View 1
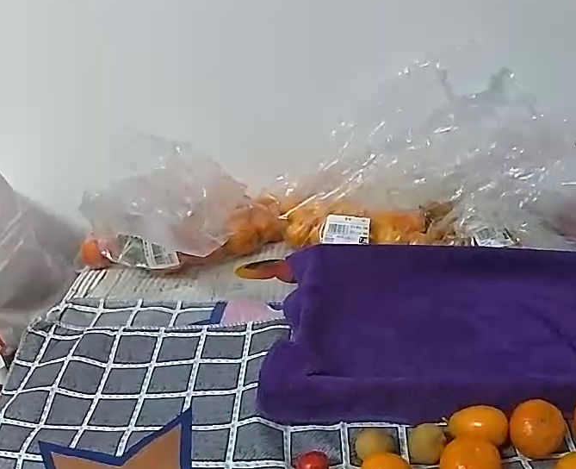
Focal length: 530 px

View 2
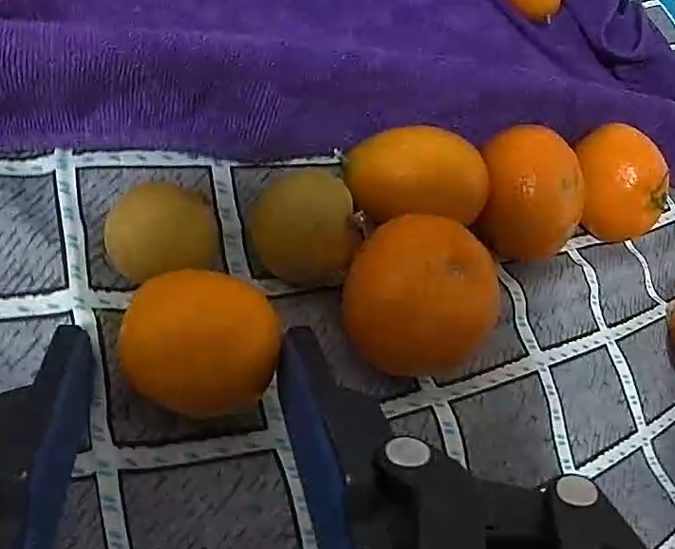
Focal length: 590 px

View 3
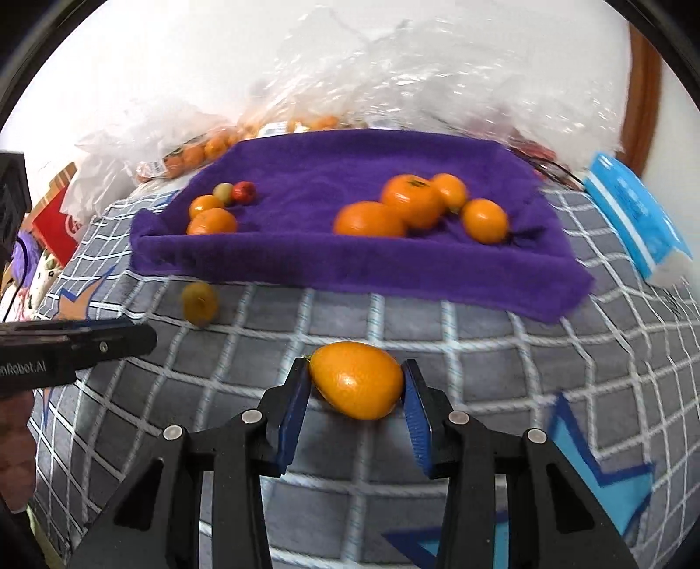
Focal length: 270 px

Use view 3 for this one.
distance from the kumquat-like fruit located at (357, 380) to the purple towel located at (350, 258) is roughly 7.2 centimeters
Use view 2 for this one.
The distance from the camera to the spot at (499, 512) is 8.0 centimeters.
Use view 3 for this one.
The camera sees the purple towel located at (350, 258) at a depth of 14.7 centimeters.
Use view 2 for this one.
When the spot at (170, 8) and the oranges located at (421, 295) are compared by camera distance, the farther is the spot at (170, 8).
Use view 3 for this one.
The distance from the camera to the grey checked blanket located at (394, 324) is 15.0 centimeters.
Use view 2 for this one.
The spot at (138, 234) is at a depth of 12.2 centimeters.
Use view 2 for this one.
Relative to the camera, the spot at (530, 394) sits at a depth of 16.6 centimeters.
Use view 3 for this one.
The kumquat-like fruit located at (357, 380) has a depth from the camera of 9.8 centimeters.
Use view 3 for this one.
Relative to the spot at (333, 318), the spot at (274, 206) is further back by 7.4 centimeters.
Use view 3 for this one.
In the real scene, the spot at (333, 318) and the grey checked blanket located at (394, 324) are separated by 3.5 centimeters, point to point.
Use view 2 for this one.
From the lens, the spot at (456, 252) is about 13.8 centimeters away.
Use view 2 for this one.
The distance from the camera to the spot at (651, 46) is 26.4 centimeters.
